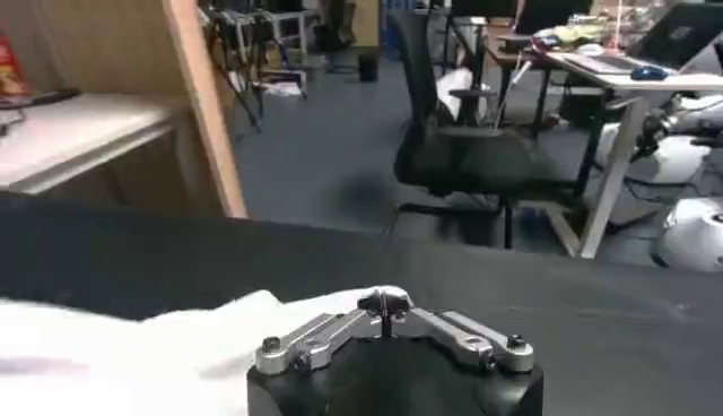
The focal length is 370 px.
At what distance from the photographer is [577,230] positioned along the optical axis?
190.6cm

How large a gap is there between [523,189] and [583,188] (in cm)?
102.4

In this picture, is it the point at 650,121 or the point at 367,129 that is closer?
the point at 650,121

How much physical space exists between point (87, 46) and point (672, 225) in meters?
2.306

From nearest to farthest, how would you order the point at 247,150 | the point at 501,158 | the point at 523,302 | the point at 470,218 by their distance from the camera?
the point at 523,302, the point at 501,158, the point at 470,218, the point at 247,150

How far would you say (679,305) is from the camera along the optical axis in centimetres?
34.0

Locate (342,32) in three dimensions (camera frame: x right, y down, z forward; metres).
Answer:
(-0.344, -2.909, 5.918)

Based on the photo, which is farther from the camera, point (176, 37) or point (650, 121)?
point (650, 121)

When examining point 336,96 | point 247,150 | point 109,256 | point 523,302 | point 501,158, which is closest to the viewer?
point 523,302

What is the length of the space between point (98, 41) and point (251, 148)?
72.36 inches

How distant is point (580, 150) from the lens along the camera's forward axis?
9.075ft

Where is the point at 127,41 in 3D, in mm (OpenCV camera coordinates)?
(-773, -558, 1186)

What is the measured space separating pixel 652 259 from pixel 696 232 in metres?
0.299

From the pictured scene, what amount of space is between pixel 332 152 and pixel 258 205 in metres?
0.942

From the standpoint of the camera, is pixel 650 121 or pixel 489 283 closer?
pixel 489 283

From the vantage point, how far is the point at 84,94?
1.215 m

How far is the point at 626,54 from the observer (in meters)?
1.456

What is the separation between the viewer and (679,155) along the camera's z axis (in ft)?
6.902

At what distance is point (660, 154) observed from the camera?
2.097m

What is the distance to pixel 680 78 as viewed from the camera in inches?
44.51

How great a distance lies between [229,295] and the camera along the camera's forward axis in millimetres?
365

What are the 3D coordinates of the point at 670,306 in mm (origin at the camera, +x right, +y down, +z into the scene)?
(286, 87, 339)

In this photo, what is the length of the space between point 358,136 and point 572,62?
2.042 metres
